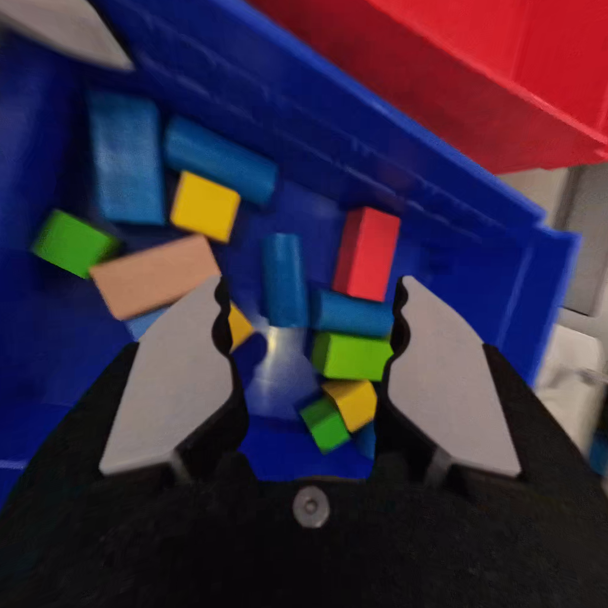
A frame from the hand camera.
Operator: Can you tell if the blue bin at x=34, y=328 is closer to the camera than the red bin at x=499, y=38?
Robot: yep
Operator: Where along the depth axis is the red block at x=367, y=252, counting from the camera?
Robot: about 20.9cm
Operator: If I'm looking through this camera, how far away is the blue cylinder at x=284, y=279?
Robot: about 19.7cm
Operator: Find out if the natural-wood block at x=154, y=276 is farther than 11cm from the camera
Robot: yep
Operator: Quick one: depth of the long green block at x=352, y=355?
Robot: about 21.7cm
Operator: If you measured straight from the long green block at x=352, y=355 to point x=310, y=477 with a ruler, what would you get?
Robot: about 8.3cm
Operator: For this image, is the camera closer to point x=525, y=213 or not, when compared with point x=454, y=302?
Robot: yep
